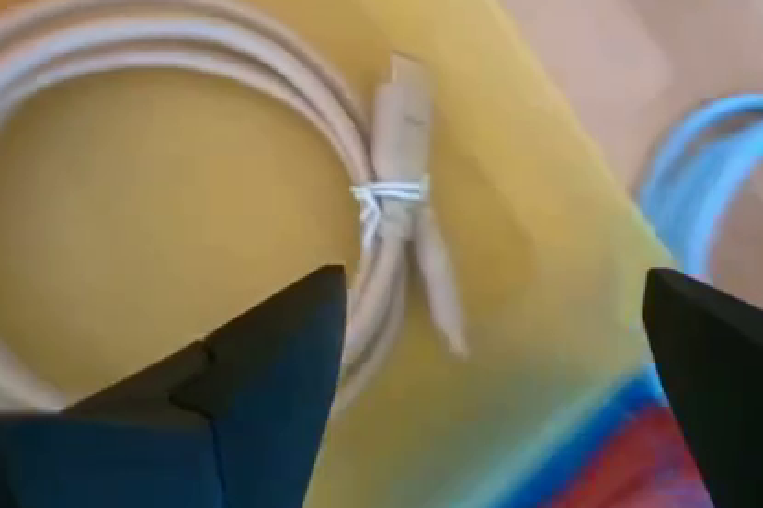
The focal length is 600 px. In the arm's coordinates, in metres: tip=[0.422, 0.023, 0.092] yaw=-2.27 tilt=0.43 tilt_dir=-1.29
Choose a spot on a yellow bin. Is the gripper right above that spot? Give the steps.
Yellow bin: pixel (164, 203)
Spot straight below the gripper: (414, 248)
Gap right in the image: about -0.076 m
Gap up in the image: about 0.014 m
Image right, in the arm's axes = (cos(yaw), sin(yaw)) = (cos(-2.27), sin(-2.27)) = (-0.644, -0.765)
Image up, in the arm's axes = (-sin(yaw), cos(yaw)) = (0.765, -0.644)
Move = gap right * image right + gap up * image up = -0.076 * (-0.644, -0.765) + 0.014 * (0.765, -0.644) = (0.060, 0.049) m
Target = tip + move = (0.422, 0.023) + (0.060, 0.049) = (0.482, 0.072) m
Length of the move = sqrt(0.060^2 + 0.049^2) = 0.077 m
Lined up (within 0.02 m)? 0.077 >= 0.02, so no
